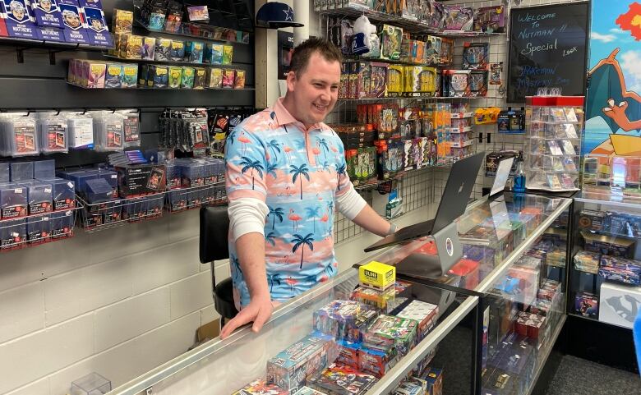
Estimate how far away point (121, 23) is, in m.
2.469
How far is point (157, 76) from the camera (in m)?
2.680
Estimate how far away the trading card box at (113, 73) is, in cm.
246.6
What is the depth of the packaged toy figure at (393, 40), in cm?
402.7
